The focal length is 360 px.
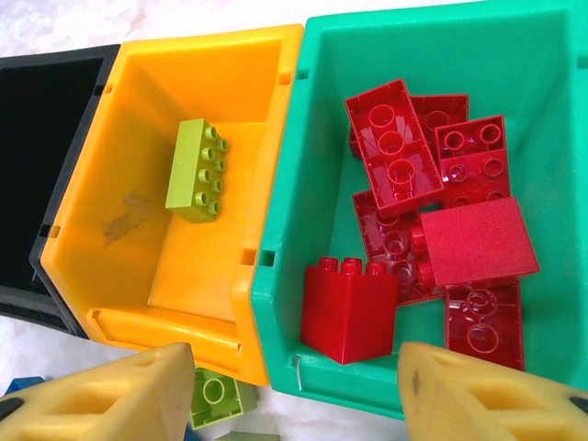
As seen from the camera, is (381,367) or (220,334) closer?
(381,367)

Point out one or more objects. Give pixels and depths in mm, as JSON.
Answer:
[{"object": "red bricks", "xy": [414, 202], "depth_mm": 170}]

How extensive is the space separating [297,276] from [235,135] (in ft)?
0.473

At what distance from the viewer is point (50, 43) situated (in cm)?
39.2

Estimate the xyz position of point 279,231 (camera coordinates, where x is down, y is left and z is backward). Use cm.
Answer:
(0.3, 0.6, -14.8)

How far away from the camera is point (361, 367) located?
0.155m

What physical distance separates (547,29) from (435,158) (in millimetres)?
67

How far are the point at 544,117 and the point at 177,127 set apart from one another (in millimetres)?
222

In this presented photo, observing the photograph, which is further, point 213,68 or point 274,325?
point 213,68

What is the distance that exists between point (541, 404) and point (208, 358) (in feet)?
0.521

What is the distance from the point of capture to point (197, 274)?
0.243 metres

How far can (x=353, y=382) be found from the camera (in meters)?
0.157

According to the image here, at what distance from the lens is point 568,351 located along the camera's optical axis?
119 millimetres

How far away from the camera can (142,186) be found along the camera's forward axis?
23.4cm

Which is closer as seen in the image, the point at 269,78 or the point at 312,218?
the point at 312,218

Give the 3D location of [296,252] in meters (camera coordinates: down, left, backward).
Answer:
(0.012, -0.001, -0.162)

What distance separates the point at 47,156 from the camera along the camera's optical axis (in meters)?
0.296

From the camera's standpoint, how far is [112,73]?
0.216 metres
